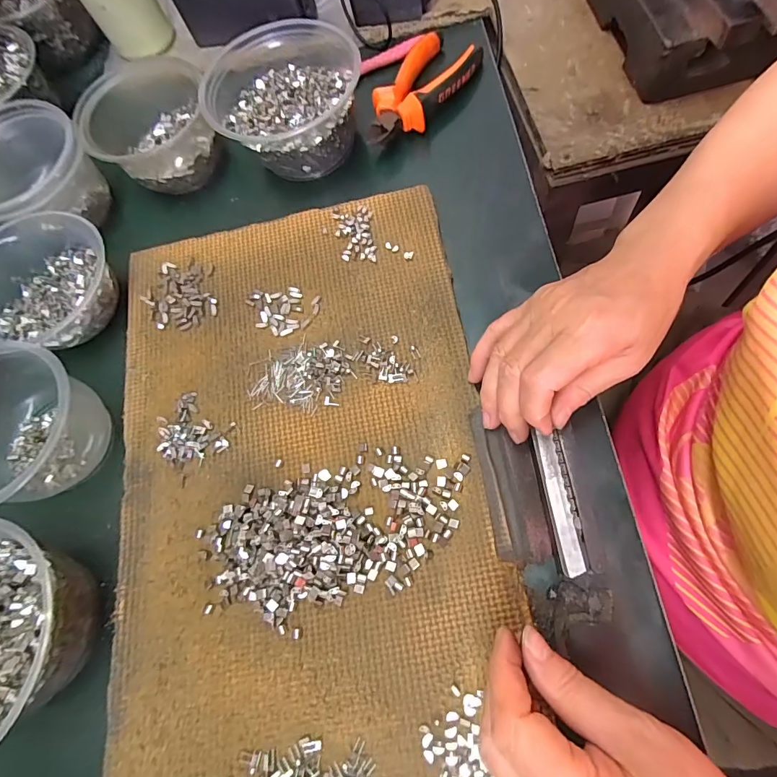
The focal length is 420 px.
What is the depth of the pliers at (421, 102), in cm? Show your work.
Opposite edges: (472, 43), (381, 149)
Physical size parallel to the image plane ≈ 13.1 cm
Apparent size = √((472 - 381)² + (149 - 43)²) = 140 px
Depth = focal length · physical size / apparent size = 420 · 13.1 / 140 = 39.3 cm
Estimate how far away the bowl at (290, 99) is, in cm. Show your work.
Opposite edges: (292, 18), (292, 181)
Physical size parallel to the image plane ≈ 14.5 cm
Apparent size = 181 - 18 = 163 px
Depth = focal length · physical size / apparent size = 420 · 14.5 / 163 = 37.4 cm
